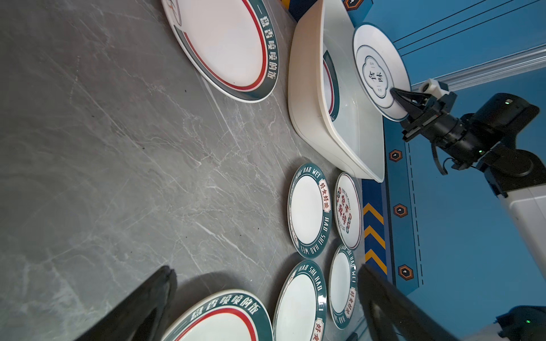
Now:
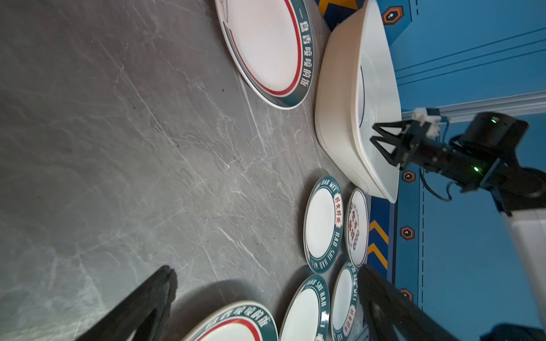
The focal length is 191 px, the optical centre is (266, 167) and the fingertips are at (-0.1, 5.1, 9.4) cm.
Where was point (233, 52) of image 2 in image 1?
[189, 53]
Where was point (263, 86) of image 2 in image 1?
[227, 83]
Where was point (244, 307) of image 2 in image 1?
[230, 295]
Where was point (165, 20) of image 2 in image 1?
[116, 31]
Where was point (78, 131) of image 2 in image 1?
[37, 143]
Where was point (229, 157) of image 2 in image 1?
[200, 154]
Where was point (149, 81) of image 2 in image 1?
[106, 89]
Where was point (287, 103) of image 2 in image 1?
[255, 96]
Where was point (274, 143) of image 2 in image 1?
[248, 137]
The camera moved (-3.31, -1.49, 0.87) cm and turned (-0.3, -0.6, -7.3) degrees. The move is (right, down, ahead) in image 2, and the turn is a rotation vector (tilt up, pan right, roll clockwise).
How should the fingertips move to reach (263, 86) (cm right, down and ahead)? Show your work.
Match in image 1: (227, 83)
Lens distortion: small
With the camera's turn undone = (227, 83) rotated by (0.3, 0.6, 7.3) degrees = (240, 78)
Parallax in x = 240 − 263 = -23 px
Pixels from centre = 240 − 266 = -26 px
Depth = (focal length × move right − pixels from centre × move ahead) / parallax = (191 × (-3.31) − (-26) × 0.87) / (-23) = (-632.21 − (-22.62)) / (-23) = -609.59 / (-23) = 26.5 cm
Right of the camera ≈ -0.4 cm
Down from the camera ≈ -10.5 cm
From the fingertips = (right, down, depth) − fingertips = (-0.4, -10.5, 26.5) − (-0.1, 5.1, 9.4) = (-0.3, -15.6, 17.1) cm
Between the fingers? no
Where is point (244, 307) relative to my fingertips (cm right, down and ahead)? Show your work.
Match in image 1: (230, 295)
Lens distortion: small
With the camera's turn undone = (230, 295) rotated by (0.3, 0.6, 7.3) degrees = (216, 288)
Parallax in x = 216 − 244 = -28 px
Pixels from centre = 216 − 266 = -50 px
Depth = (focal length × move right − pixels from centre × move ahead) / parallax = (191 × (-3.31) − (-50) × 0.87) / (-28) = (-632.21 − (-43.5)) / (-28) = -588.71 / (-28) = 21.0 cm
Right of the camera ≈ -2.4 cm
Down from the camera ≈ 14.4 cm
From the fingertips = (right, down, depth) − fingertips = (-2.4, 14.4, 21.0) − (-0.1, 5.1, 9.4) = (-2.3, 9.3, 11.6) cm
Between the fingers? no
